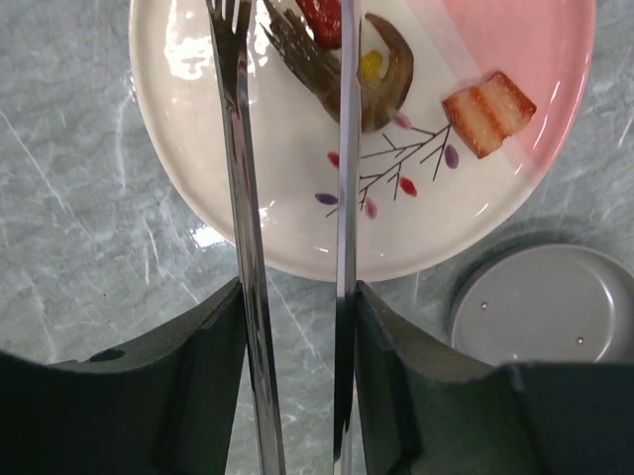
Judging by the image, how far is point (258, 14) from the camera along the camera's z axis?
0.554ft

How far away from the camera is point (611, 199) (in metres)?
0.22

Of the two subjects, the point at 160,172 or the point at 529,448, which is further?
the point at 160,172

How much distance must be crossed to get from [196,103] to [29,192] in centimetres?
10.5

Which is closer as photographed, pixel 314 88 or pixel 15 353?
pixel 314 88

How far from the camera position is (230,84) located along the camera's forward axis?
5.51 inches

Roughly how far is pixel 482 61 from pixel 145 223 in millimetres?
191

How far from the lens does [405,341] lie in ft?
0.28

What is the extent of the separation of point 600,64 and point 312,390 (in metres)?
0.25

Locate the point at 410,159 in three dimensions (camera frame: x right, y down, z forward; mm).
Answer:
(49, -41, 199)

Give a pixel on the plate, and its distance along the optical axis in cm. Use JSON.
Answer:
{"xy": [167, 109], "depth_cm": 18.1}

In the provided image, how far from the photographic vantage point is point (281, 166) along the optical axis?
0.646ft

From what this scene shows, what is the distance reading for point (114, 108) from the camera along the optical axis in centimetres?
18.9

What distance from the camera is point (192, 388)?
80 millimetres

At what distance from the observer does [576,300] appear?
236 millimetres

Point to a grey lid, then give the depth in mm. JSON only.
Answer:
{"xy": [546, 307], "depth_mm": 239}

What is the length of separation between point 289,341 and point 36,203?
164 millimetres

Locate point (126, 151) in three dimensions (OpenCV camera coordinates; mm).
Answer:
(-97, -45, 197)

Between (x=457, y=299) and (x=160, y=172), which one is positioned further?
(x=457, y=299)
